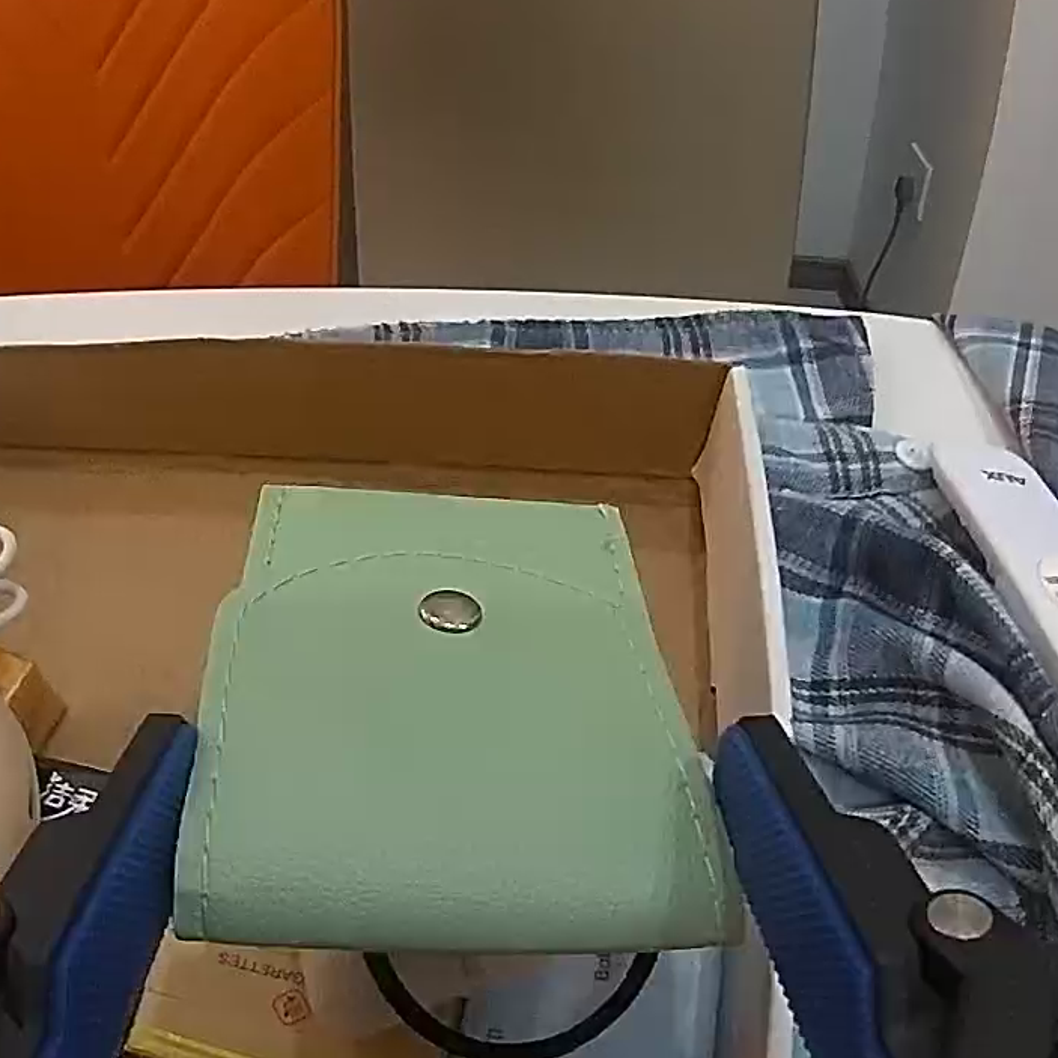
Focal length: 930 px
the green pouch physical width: 0.067m
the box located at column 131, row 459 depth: 0.263m
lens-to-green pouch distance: 0.116m
